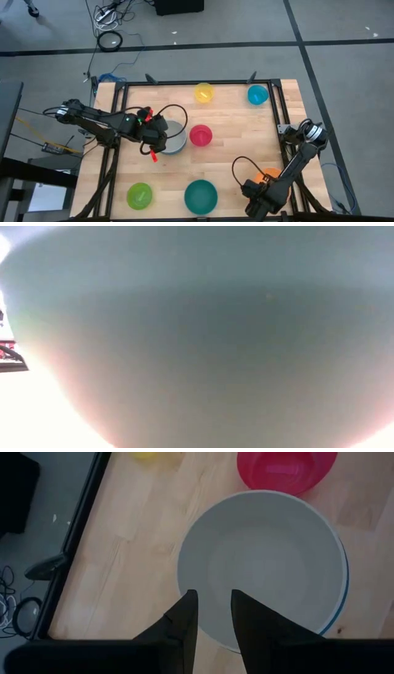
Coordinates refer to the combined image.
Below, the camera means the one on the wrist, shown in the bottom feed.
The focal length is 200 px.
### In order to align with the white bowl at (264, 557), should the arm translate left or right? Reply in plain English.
It's right for the white bowl at (264, 557).

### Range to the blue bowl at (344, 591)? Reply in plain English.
Somewhere near 0.172m.

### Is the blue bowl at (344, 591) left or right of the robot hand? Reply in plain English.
It's right for the blue bowl at (344, 591).

